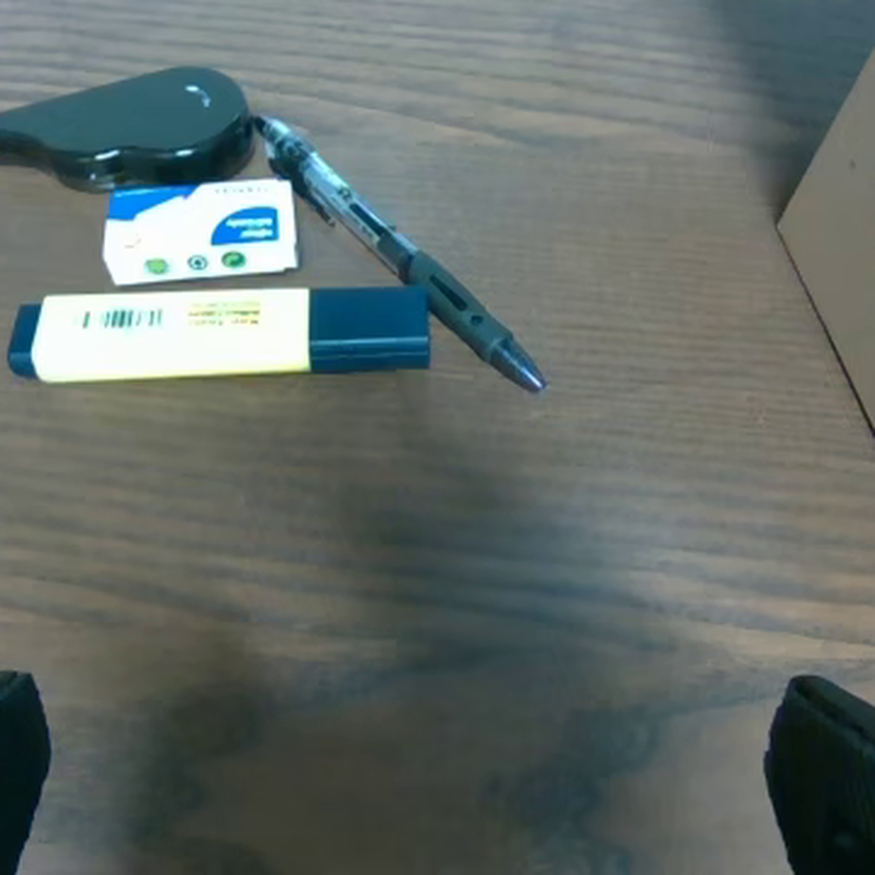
What lateral direction should the gripper take to approach the black tape dispenser seen at 149,130?
Left.
which way does the black tape dispenser seen at 149,130 need to move to get to the dark pen seen at 295,161? left or right?
Right.
Along the horizontal axis of the image, is the dark pen seen at 295,161 left or right of the highlighter seen at 149,336?
Right.
Would the blue-and-white eraser seen at 188,232 be close enough for the gripper fingertips to reach if they can move at most 30 cm in a straight line? (Y/N)
Y.
Suppose the gripper extends 30 cm forward. Do the fingertips end up short of the point level with the black tape dispenser seen at 149,130? (Y/N)
N.
Does a forward move of 30 cm take the gripper's fingertips past the highlighter seen at 149,336? (Y/N)
Y.
